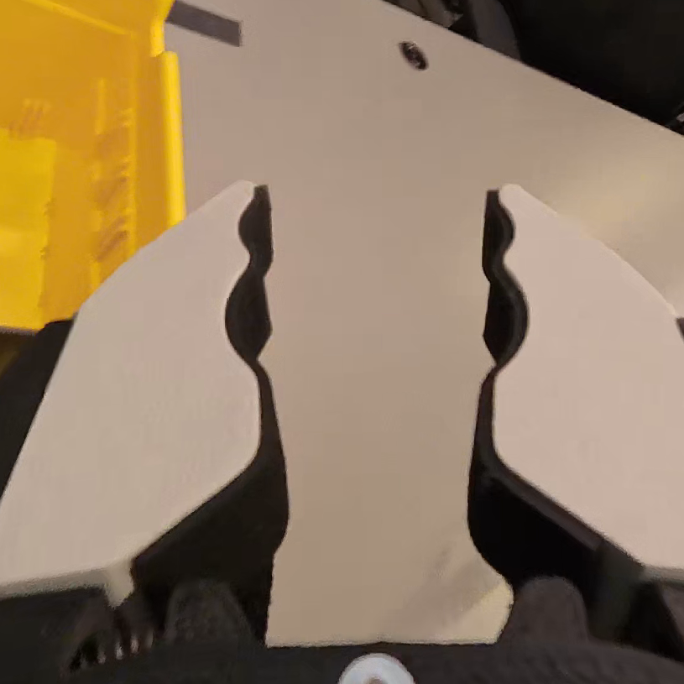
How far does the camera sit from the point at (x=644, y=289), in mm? 96 mm.
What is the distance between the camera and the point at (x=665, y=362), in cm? 8.5 cm.
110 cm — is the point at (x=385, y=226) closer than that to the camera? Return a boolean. True
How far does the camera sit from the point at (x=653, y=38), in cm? 108.6 cm.
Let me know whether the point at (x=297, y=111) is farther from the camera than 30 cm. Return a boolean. True
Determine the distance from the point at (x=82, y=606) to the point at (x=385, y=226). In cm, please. 39.8 cm.
